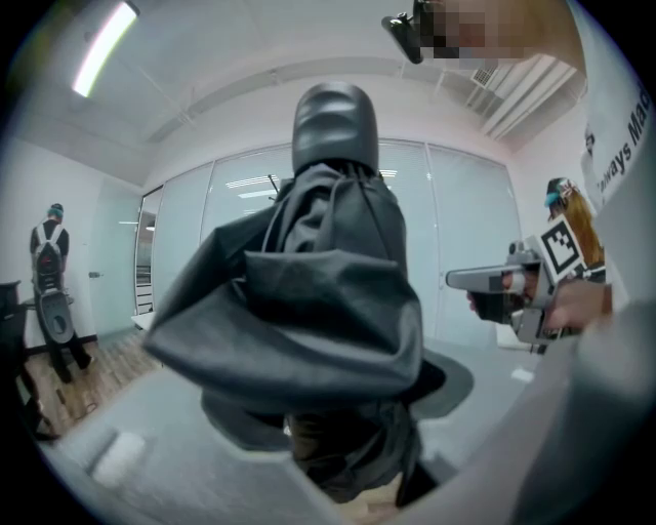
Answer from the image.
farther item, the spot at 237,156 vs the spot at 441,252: the spot at 237,156
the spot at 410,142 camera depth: 142 centimetres
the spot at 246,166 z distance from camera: 157 centimetres
